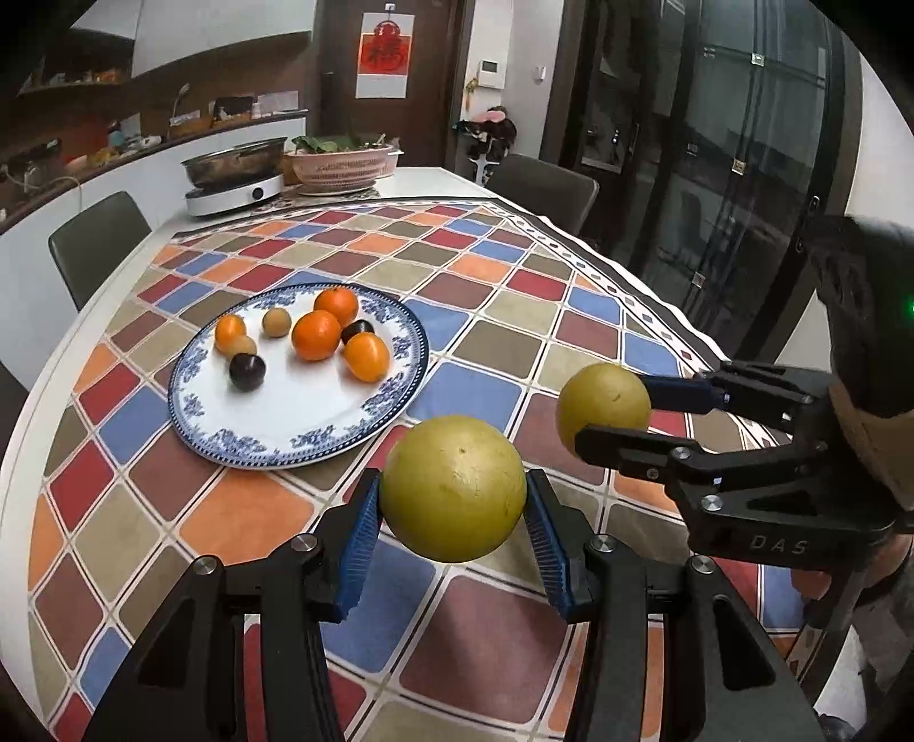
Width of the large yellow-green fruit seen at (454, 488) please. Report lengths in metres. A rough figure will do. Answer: Something like 0.04 m.
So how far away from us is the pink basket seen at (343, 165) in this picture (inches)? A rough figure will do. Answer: The depth is 23 in.
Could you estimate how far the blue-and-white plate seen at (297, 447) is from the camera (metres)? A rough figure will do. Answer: Around 0.19 m.
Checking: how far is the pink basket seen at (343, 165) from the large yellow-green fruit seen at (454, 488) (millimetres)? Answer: Around 736 mm.
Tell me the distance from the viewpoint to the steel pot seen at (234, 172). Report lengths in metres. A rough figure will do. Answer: Close to 0.52 m.
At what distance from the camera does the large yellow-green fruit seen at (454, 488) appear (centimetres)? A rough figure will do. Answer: Roughly 9 cm.
